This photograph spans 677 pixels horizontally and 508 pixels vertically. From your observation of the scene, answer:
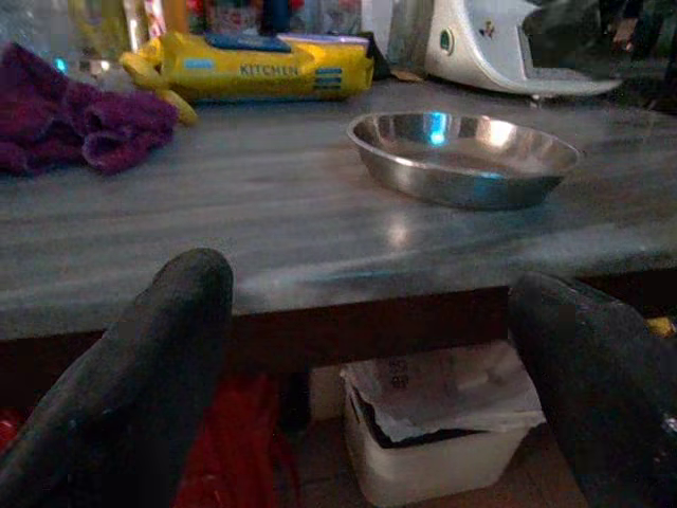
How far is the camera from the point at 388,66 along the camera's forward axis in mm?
719

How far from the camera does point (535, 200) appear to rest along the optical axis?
0.264 meters

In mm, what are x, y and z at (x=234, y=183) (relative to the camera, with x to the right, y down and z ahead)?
(-70, -45, 277)

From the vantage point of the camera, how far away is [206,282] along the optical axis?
0.276 ft

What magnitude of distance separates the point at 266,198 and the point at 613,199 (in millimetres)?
233

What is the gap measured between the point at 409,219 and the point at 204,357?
0.181 m

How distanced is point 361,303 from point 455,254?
0.055m

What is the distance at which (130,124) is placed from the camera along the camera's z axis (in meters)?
0.303

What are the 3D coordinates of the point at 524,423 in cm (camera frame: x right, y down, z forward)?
(29.3, 27.6, 69.4)

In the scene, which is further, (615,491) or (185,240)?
(185,240)

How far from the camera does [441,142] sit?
0.340 m

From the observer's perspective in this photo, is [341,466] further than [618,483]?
Yes

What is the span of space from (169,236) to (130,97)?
0.512 ft

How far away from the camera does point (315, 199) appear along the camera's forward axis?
0.263m

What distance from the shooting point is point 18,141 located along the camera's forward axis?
0.270 metres

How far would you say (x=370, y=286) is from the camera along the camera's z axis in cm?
20.1

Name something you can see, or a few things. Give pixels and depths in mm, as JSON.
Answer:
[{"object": "plate", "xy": [459, 159], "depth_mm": 327}]

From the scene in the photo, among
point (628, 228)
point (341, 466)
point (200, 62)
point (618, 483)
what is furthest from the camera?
point (341, 466)
